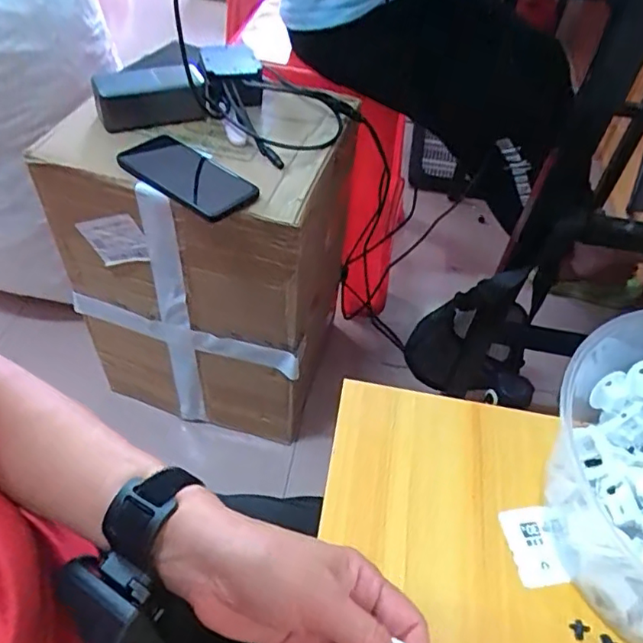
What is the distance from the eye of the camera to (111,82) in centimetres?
64.5

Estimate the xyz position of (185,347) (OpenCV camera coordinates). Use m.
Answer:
(-0.199, 0.037, 0.816)

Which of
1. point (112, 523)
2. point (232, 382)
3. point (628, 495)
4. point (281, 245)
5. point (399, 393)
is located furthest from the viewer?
point (232, 382)

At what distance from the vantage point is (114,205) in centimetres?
63.9

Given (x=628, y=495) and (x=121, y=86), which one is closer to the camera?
(x=628, y=495)

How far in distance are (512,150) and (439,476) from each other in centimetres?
70.5

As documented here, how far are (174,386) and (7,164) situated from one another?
1.303 ft

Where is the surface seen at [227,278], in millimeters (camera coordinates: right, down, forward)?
(-115, -52, 681)

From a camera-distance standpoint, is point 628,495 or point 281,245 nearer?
point 628,495

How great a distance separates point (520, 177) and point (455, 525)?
76.3cm

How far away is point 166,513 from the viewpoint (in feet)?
0.960

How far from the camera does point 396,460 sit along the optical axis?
1.336 ft

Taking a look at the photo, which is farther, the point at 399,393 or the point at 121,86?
the point at 121,86

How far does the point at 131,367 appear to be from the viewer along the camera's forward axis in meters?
0.893

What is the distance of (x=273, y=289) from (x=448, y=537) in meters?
0.382

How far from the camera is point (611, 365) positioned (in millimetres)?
414

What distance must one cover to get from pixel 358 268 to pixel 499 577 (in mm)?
706

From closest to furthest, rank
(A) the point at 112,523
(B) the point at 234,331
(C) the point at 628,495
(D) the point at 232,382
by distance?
(A) the point at 112,523
(C) the point at 628,495
(B) the point at 234,331
(D) the point at 232,382

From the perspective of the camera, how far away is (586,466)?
37.1cm

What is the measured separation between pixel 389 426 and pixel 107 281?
491mm

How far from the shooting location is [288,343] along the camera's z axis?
2.486 feet

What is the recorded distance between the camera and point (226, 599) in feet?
0.907

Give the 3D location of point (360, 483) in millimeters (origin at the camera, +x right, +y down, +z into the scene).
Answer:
(28, 116, 401)
